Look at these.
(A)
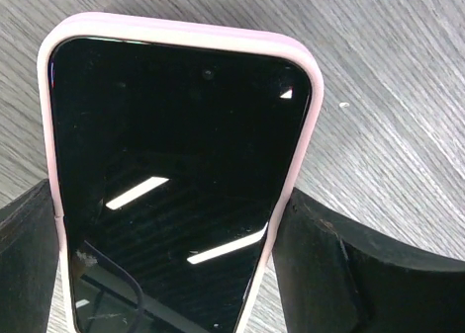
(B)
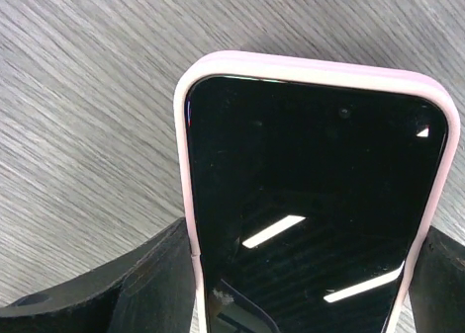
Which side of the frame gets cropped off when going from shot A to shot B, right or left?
Right.
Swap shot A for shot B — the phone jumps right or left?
Right.
